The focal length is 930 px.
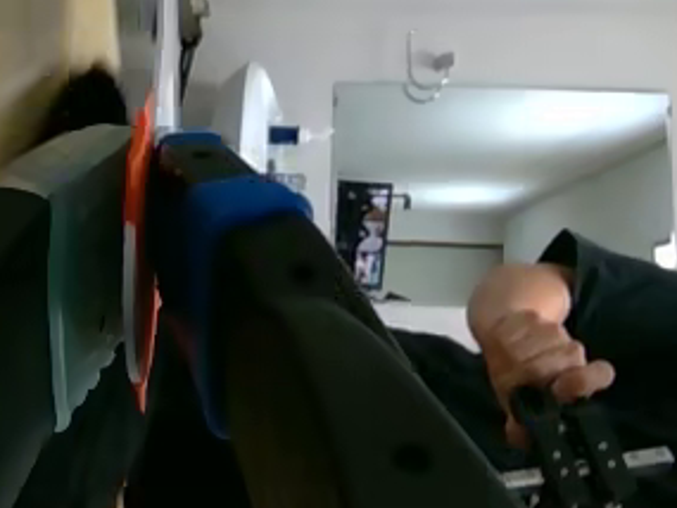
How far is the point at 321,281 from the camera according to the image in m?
0.09

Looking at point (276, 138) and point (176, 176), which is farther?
point (276, 138)

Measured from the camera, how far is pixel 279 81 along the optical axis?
2516 millimetres

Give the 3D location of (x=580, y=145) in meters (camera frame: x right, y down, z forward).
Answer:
(0.682, -0.312, 2.705)

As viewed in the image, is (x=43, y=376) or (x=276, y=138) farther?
(x=276, y=138)

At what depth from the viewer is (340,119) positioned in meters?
2.65

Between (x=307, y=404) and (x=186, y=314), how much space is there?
3.8 centimetres

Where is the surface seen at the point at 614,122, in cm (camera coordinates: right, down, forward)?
(73.8, -36.0, 257.1)

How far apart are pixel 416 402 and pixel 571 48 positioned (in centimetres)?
254.1

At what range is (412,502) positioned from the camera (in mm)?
65

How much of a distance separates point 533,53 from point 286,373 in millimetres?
2519

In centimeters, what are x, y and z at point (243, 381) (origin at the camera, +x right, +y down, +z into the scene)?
(-1.0, 1.3, 9.6)

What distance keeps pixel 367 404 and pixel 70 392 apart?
0.05 m

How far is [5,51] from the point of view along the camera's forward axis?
14.7 centimetres

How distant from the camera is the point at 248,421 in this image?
95 millimetres

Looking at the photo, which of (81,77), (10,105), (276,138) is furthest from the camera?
(276,138)

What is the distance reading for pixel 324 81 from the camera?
8.251 ft

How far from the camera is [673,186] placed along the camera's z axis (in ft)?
8.05

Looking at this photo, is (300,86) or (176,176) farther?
(300,86)

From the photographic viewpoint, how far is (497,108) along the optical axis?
254.3cm

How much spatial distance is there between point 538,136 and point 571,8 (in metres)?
0.39

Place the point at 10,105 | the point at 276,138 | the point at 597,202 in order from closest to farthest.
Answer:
the point at 10,105 < the point at 276,138 < the point at 597,202
